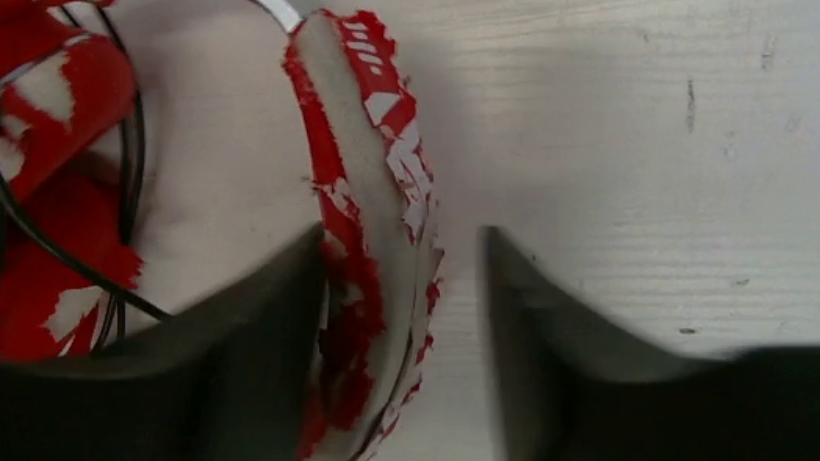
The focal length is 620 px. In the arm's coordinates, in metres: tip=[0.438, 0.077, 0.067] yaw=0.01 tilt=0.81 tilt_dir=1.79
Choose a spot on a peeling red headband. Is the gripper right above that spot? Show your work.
Peeling red headband: at (370, 180)
Where the gripper would land: (406, 241)
Error right in the picture ≈ -0.003 m
Error up in the picture ≈ 0.017 m
Picture right, in the arm's axes = (cos(yaw), sin(yaw)) = (cos(0.01), sin(0.01)) = (1.000, 0.010)
Picture up, in the arm's axes = (-sin(yaw), cos(yaw)) = (-0.010, 1.000)
Move = error right · picture right + error up · picture up = -0.003 · (1.000, 0.010) + 0.017 · (-0.010, 1.000) = (-0.003, 0.017) m
Target = tip + move = (0.438, 0.077) + (-0.003, 0.017) = (0.435, 0.094) m
Length of the move = √((-0.003)² + 0.017²) = 0.017 m
Lined up (within 0.02 m)? 0.017 < 0.02, so yes
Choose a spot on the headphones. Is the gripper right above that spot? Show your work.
Headphones: at (41, 102)
Where the gripper would land: (406, 241)
Error right in the picture ≈ -0.100 m
Error up in the picture ≈ 0.033 m
Picture right, in the arm's axes = (cos(yaw), sin(yaw)) = (cos(0.01), sin(0.01)) = (1.000, 0.010)
Picture up, in the arm's axes = (-sin(yaw), cos(yaw)) = (-0.010, 1.000)
Move = error right · picture right + error up · picture up = -0.100 · (1.000, 0.010) + 0.033 · (-0.010, 1.000) = (-0.100, 0.032) m
Target = tip + move = (0.438, 0.077) + (-0.100, 0.032) = (0.338, 0.109) m
Length of the move = √((-0.100)² + 0.032²) = 0.105 m
Lined up (within 0.02 m)? 0.105 ≥ 0.02, so no
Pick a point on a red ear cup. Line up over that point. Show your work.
Red ear cup: at (25, 258)
Where the gripper would land: (406, 241)
Error right in the picture ≈ -0.115 m
Error up in the picture ≈ -0.012 m
Picture right, in the arm's axes = (cos(yaw), sin(yaw)) = (cos(0.01), sin(0.01)) = (1.000, 0.010)
Picture up, in the arm's axes = (-sin(yaw), cos(yaw)) = (-0.010, 1.000)
Move = error right · picture right + error up · picture up = -0.115 · (1.000, 0.010) + (-0.012) · (-0.010, 1.000) = (-0.115, -0.013) m
Target = tip + move = (0.438, 0.077) + (-0.115, -0.013) = (0.323, 0.064) m
Length of the move = √((-0.115)² + (-0.013)²) = 0.116 m
Lined up already (within 0.02 m)? 0.116 ≥ 0.02, so no
